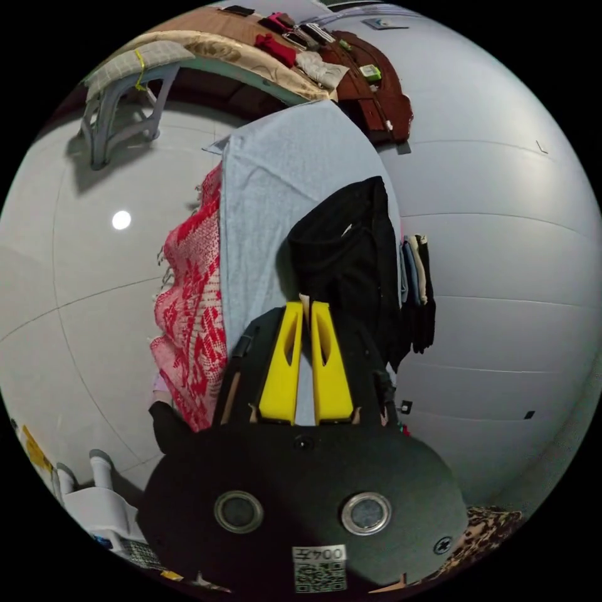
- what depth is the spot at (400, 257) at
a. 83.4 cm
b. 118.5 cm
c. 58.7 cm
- a
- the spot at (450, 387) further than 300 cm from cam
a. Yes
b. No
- b
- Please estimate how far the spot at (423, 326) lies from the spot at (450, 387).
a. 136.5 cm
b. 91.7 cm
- b
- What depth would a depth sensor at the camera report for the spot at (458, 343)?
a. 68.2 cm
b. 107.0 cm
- b
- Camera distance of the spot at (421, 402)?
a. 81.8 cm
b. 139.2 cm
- b
